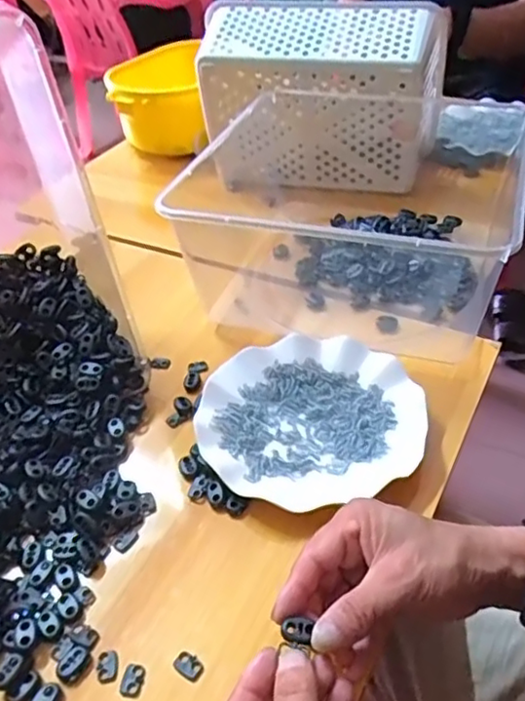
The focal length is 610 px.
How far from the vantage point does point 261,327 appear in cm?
60.9

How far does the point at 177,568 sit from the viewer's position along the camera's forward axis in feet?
1.400

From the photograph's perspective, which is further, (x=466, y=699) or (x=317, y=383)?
(x=317, y=383)

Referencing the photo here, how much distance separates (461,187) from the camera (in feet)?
2.819

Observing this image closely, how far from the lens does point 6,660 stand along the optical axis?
1.260ft

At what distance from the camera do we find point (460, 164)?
2.774 ft

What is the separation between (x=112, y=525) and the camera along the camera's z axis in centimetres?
45.4

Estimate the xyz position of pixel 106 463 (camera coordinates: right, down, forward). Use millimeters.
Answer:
(-124, 91, 495)

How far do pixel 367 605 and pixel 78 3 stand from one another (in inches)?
75.92

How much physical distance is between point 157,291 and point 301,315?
159 millimetres

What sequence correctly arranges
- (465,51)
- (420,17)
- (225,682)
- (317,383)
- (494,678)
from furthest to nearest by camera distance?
(465,51) → (420,17) → (317,383) → (494,678) → (225,682)

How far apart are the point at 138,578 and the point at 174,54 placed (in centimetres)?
77.8

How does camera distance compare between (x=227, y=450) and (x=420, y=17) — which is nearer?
(x=227, y=450)

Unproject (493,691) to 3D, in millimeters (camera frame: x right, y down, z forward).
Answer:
(162, 240, 414)

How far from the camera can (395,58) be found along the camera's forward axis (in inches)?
27.27

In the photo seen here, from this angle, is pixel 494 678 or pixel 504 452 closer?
pixel 494 678

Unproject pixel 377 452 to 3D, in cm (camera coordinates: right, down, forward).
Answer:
(9.0, 8.1, 47.5)

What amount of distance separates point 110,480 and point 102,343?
0.127 metres

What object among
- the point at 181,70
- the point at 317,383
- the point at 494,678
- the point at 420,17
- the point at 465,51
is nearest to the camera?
the point at 494,678

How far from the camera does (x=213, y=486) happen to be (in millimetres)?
471

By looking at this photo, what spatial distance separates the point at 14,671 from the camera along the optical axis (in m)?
0.380

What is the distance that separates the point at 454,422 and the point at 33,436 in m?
0.348

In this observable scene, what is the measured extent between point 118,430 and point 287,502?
0.161 metres
